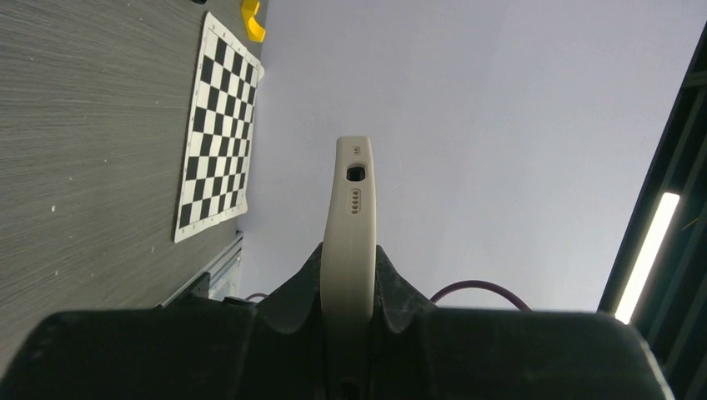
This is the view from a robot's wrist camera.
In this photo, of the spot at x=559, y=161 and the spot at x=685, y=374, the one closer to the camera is the spot at x=559, y=161.
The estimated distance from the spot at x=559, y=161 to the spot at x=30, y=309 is 0.945m.
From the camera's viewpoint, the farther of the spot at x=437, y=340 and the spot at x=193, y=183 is the spot at x=193, y=183.
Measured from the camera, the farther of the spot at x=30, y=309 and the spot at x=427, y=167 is the spot at x=427, y=167.
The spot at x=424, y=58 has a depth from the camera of 0.796m.
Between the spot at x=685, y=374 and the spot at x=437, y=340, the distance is 2.623m.
